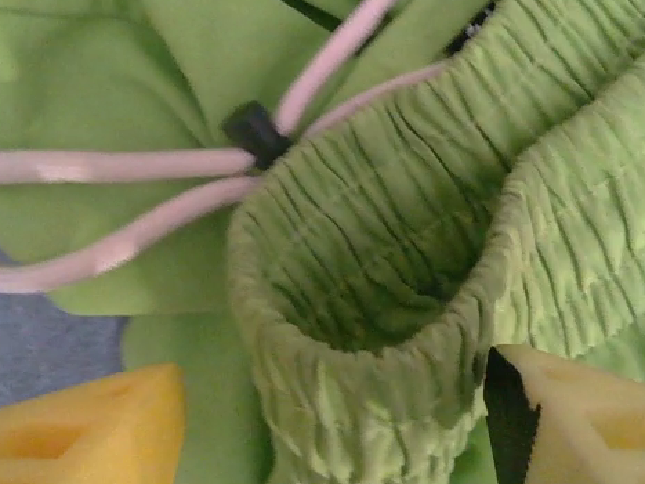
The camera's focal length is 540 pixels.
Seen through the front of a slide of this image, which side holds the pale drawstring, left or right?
Left
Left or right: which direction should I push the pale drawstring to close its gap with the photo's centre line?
Right
